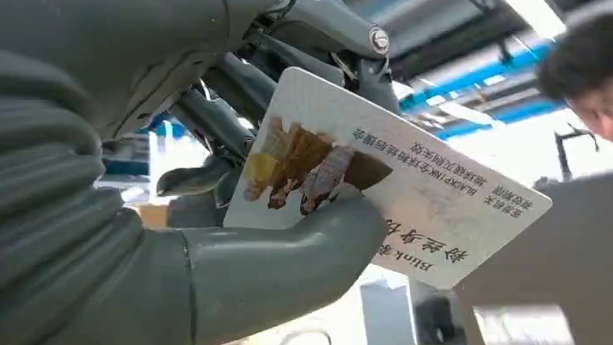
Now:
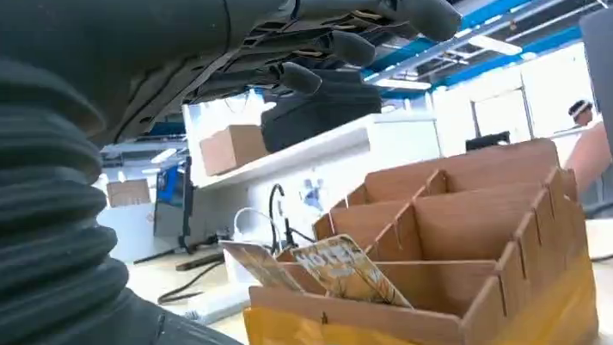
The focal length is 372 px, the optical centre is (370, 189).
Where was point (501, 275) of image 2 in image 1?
out of view
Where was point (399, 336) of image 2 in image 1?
out of view
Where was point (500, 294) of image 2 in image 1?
out of view
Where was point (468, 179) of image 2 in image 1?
out of view
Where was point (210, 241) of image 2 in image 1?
hidden
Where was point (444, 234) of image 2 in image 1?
out of view
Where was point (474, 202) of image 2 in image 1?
out of view
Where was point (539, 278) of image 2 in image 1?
out of view
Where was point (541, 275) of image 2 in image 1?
out of view
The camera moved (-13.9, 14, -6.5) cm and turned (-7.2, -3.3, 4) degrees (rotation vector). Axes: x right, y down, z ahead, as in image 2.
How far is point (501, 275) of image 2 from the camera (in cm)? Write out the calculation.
Same point in image 1: out of view, so can't triangulate
Estimated depth: about 16.8 cm
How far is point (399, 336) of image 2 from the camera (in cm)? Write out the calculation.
Same point in image 1: out of view, so can't triangulate
Estimated depth: about 17.9 cm
